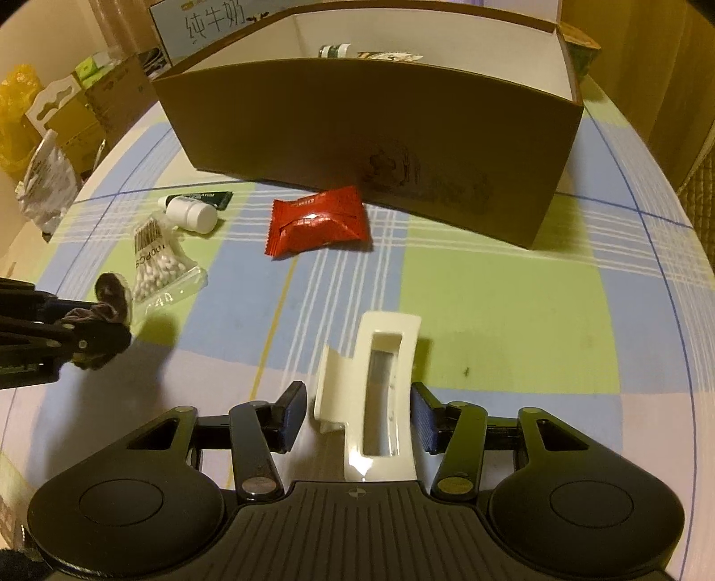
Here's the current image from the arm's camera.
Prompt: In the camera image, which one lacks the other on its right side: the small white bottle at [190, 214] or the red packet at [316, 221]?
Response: The red packet

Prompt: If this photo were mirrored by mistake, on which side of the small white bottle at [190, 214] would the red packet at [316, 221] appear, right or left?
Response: Left

